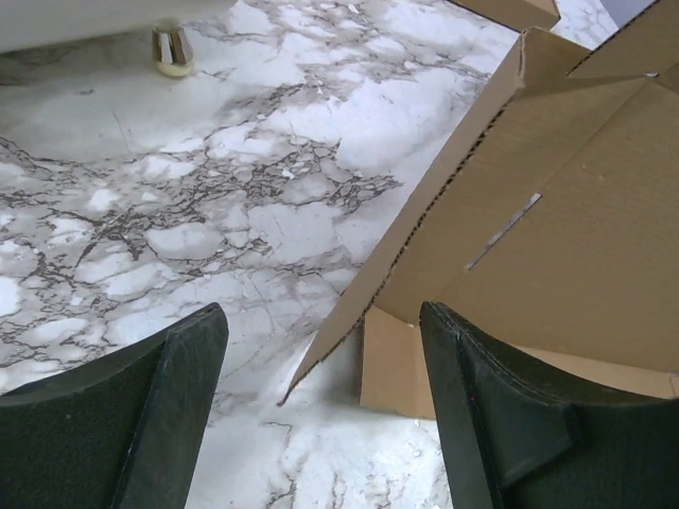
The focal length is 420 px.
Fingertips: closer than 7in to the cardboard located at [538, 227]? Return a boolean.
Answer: True
